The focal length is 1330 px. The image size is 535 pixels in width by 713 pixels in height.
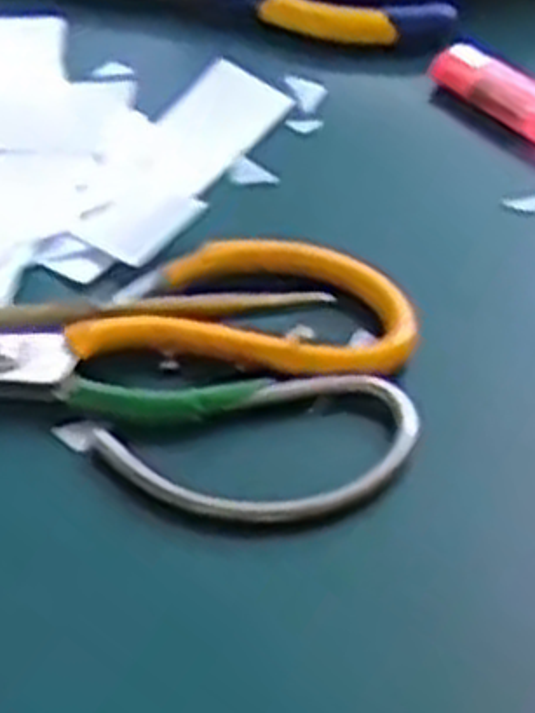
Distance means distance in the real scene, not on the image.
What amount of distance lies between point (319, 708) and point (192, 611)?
0.134ft

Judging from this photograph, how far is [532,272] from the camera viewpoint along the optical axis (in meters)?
0.421

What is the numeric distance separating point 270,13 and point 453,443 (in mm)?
203

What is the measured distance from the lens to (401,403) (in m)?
0.379

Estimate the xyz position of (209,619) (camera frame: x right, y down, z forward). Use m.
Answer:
(-0.015, 0.067, 0.338)

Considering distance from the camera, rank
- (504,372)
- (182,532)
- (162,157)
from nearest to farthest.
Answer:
(182,532) → (504,372) → (162,157)

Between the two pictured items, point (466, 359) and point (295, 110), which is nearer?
point (466, 359)

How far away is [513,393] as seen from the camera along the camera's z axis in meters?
0.395

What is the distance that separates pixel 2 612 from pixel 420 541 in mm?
113

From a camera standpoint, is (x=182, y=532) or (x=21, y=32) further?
(x=21, y=32)

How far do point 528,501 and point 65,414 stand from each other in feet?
0.433

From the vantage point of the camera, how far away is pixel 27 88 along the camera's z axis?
0.478m

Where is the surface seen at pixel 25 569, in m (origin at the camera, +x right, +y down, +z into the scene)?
(-0.063, 0.056, 0.344)

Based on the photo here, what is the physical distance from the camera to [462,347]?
1.323 ft

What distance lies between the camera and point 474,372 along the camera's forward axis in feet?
1.308

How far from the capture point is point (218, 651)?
1.096 ft

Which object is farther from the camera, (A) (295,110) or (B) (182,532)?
(A) (295,110)

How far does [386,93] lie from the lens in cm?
47.9

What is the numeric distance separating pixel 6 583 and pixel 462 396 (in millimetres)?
143

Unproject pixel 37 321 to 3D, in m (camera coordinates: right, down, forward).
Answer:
(-0.067, -0.010, 0.391)

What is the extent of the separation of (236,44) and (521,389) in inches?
7.05

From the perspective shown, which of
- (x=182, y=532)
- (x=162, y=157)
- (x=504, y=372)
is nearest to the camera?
(x=182, y=532)

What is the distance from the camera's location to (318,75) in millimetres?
485
